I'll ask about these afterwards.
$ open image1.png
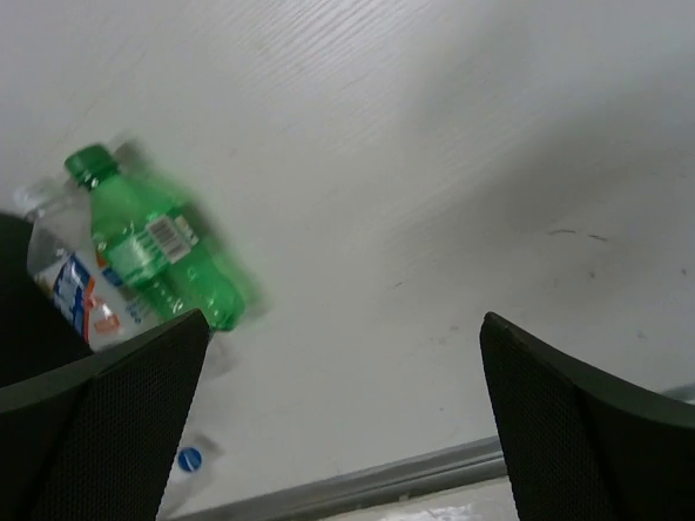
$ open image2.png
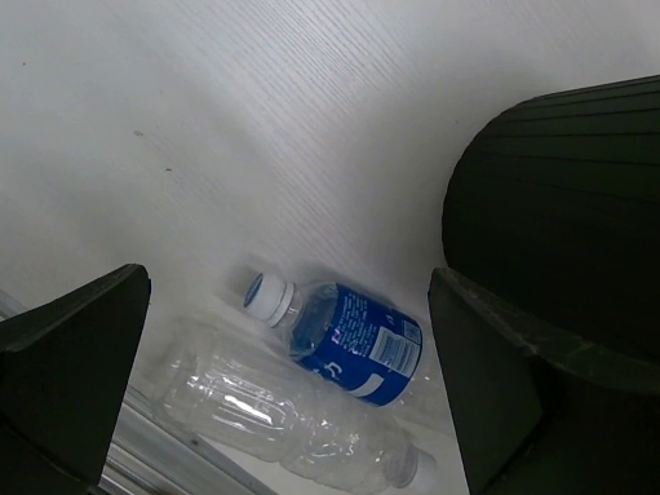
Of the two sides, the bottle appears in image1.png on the left.
